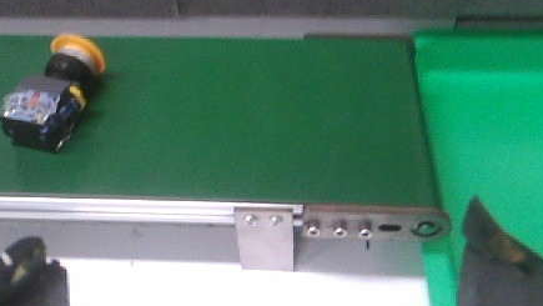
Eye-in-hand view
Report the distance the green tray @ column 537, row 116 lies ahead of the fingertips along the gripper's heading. ~34.3cm.
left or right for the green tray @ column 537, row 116 Right.
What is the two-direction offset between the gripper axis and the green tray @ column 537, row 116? Right by 21.7cm and down by 10.1cm.
